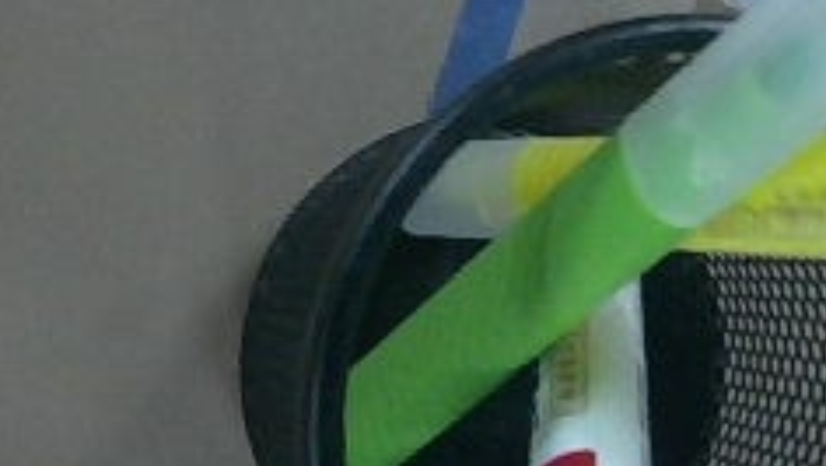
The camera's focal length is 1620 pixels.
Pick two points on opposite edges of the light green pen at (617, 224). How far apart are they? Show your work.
True size ≈ 1.3 cm
Edge pixels: (572, 173), (653, 265)
Apparent size = √((653 - 572)² + (265 - 173)²) = 123 px
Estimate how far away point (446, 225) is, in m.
0.198
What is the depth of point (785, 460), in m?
0.247
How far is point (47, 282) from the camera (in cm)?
25.8
